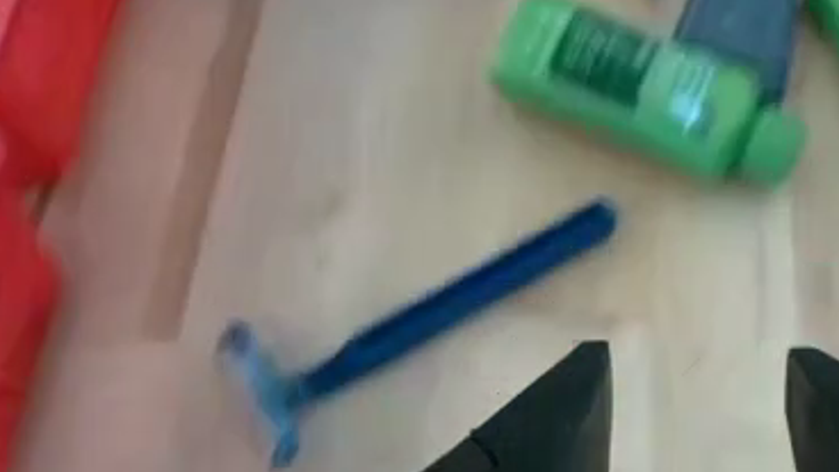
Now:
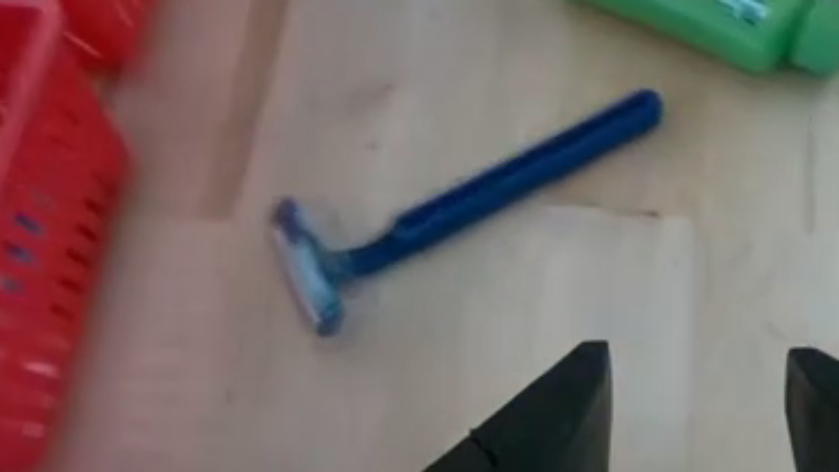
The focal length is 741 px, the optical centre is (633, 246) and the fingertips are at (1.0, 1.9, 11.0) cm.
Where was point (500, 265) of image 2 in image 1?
[456, 381]
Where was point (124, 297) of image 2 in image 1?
[56, 431]
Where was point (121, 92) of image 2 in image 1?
[52, 207]
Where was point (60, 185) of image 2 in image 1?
out of view
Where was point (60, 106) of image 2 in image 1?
out of view
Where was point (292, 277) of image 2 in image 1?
[245, 404]
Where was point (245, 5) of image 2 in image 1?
[187, 112]
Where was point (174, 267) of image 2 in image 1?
[112, 396]
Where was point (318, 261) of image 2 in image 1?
[270, 386]
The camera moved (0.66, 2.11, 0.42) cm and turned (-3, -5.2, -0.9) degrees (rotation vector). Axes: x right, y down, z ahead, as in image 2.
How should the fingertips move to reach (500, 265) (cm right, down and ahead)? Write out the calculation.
In image 1: (456, 381)
Lens distortion: small
Without the rotation = (456, 381) rotated by (3, 5.2, 0.9) degrees = (525, 337)
Disparity in y = 337 - 265 = 72 px
Pixels from centre = 337 - 246 = 91 px
Depth = (focal length × move down - pixels from centre × move ahead) / disparity = (741 × 2.11 - 91 × 0.42) / 72 = (1563.51 - 38.22) / 72 = 1525.29 / 72 = 21.2 cm
Right of the camera = (x - centre x) × depth / focal length = (500 - 633) × 21.2 / 741 = -3.8 cm
Down from the camera = (y - centre y) × depth / focal length = (265 - 246) × 21.2 / 741 = 0.5 cm
From the fingertips = (right, down, depth) - fingertips = (-3.8, 0.5, 21.2) - (1.0, 1.9, 11.0) = (-4.8, -1.4, 10.2) cm
Is that point where the fingertips would close? no
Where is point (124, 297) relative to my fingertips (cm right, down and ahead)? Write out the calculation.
In image 1: (56, 431)
Lens distortion: small
Without the rotation = (56, 431) rotated by (3, 5.2, 0.9) degrees = (160, 372)
Disparity in y = 372 - 297 = 75 px
Pixels from centre = 372 - 246 = 126 px
Depth = (focal length × move down - pixels from centre × move ahead) / disparity = (741 × 2.11 - 126 × 0.42) / 75 = (1563.51 - 52.92) / 75 = 1510.59 / 75 = 20.1 cm
Right of the camera ≈ -14.0 cm
Down from the camera ≈ 1.4 cm
From the fingertips = (right, down, depth) - fingertips = (-14.0, 1.4, 20.1) - (1.0, 1.9, 11.0) = (-15.0, -0.5, 9.1) cm
Is that point where the fingertips would close? no
